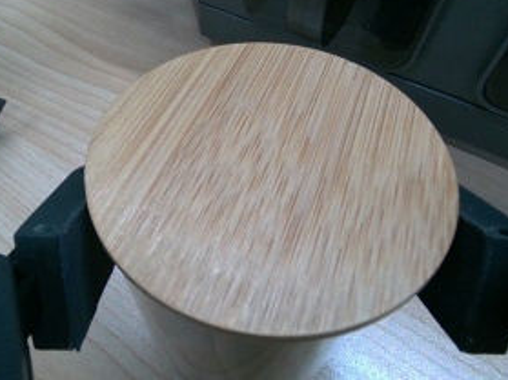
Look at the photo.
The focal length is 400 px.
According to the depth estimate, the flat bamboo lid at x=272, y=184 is 6 centimeters from the camera.
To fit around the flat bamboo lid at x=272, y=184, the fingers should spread 6 centimeters.
